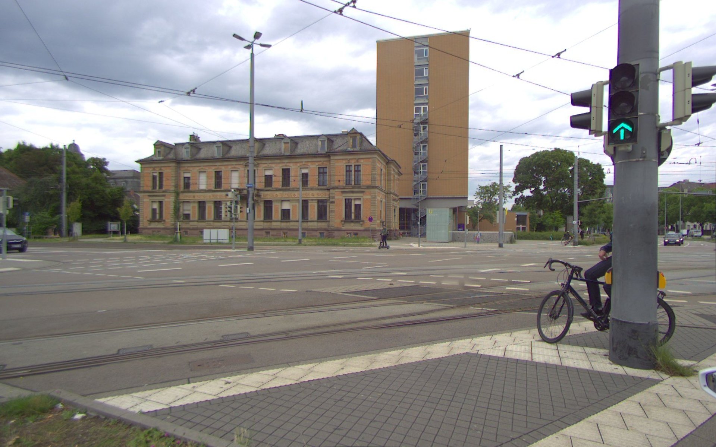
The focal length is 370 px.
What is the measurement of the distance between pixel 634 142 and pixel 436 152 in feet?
226

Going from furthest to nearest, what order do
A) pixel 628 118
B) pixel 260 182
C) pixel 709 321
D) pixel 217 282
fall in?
pixel 260 182
pixel 217 282
pixel 709 321
pixel 628 118

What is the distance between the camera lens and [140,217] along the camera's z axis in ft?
177

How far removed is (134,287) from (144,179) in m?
52.6

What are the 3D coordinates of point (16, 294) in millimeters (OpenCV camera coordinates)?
(-7298, 1399, 7797)

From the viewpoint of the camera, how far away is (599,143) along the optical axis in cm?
433

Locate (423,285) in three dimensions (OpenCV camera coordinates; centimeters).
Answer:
(163, 147, 952)

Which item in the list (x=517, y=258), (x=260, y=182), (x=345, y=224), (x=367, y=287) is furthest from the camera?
(x=260, y=182)

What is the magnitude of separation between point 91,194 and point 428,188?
55.8 metres

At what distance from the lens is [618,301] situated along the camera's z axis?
4096 mm

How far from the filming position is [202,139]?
2188 inches

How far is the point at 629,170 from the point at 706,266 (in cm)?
1562

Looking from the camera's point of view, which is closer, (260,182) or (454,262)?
(454,262)

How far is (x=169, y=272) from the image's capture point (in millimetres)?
11894

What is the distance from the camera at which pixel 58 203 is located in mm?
53100

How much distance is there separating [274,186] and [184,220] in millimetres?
14907

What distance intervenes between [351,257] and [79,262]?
11145 mm

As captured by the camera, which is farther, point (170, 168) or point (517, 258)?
point (170, 168)

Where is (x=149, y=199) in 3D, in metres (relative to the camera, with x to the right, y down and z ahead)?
(-30.90, -3.79, 53.68)

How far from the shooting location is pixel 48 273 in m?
11.1

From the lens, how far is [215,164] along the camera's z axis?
51726 millimetres

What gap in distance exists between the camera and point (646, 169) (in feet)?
13.2

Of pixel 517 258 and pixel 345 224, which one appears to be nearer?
pixel 517 258
